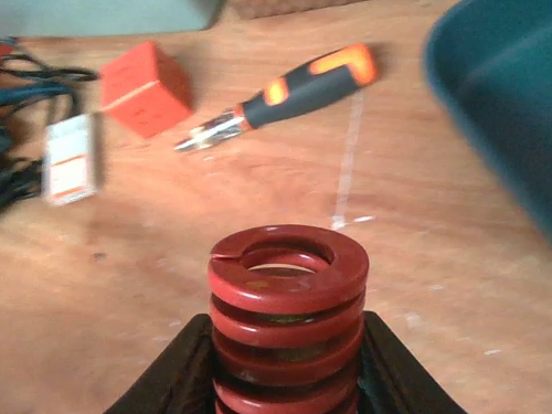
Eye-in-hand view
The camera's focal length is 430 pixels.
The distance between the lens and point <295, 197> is 13.4in.
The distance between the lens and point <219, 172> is 15.0in.
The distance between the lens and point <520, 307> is 9.8in.
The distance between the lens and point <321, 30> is 15.3in.
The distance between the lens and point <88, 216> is 16.9in.
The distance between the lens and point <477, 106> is 11.7in.
